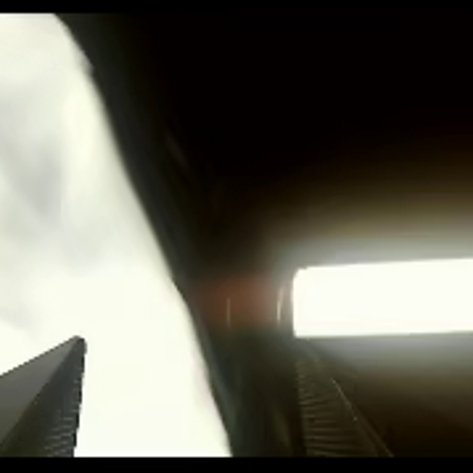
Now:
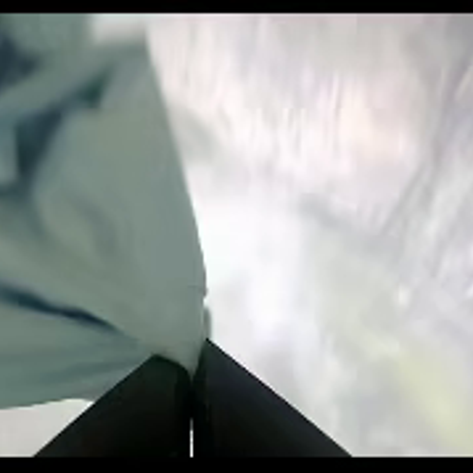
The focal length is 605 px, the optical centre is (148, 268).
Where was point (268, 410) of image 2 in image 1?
on the gripper
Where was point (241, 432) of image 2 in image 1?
on the gripper
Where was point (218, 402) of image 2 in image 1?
on the gripper
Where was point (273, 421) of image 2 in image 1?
on the gripper
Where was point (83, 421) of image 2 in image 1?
on the gripper
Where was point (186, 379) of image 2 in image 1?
on the gripper
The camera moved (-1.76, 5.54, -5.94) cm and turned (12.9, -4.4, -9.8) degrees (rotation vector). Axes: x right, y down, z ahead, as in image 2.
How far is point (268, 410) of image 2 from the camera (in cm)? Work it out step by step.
Match in image 1: it moves with the camera, so can't triangulate
Depth by eye: about 11.9 cm
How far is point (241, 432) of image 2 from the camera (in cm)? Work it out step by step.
Match in image 1: it moves with the camera, so can't triangulate
Depth by eye: about 11.0 cm
